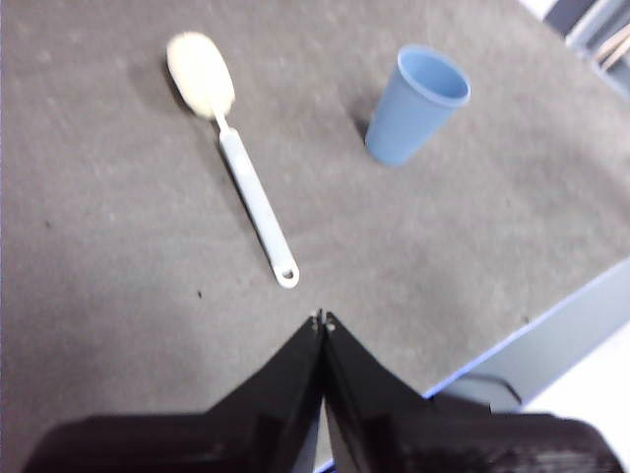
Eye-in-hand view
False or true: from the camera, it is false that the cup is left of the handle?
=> True.
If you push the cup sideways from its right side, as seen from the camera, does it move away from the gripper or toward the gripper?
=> Toward the gripper.
